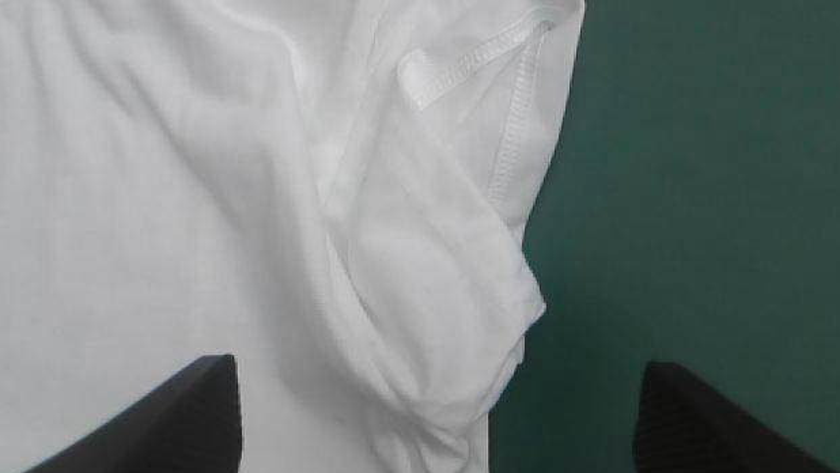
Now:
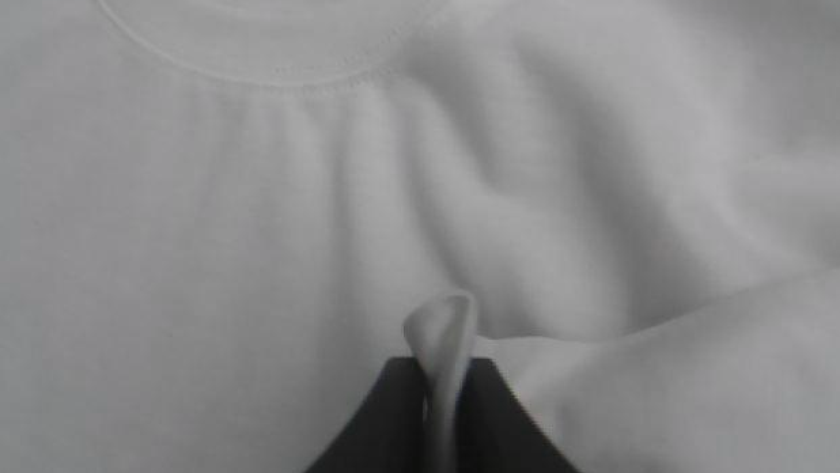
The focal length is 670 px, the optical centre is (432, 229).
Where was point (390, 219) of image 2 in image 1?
[63, 68]
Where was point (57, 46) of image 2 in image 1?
out of view
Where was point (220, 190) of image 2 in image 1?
out of view
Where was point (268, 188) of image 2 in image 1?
out of view
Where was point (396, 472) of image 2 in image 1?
on the gripper
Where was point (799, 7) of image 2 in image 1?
out of view
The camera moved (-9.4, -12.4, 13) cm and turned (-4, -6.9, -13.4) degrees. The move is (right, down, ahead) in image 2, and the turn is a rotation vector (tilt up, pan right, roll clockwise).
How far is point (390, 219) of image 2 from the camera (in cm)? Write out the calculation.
Same point in image 1: (63, 68)
Lens distortion: small
With the camera's turn undone = (63, 68) rotated by (4, 6.9, 13.4) degrees = (204, -42)
Parallax in y = -42 - 219 = -261 px
Pixels from centre = -42 - 229 = -271 px
Depth = (focal length * move down - pixels from centre * move ahead) / parallax = (670 * (-12.4) - (-271) * 13) / (-261) = (-8308 - (-3523)) / (-261) = -4785 / (-261) = 18.3 cm
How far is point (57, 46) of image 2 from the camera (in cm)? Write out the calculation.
Same point in image 1: out of view, so can't triangulate
Depth ~ 21.5 cm
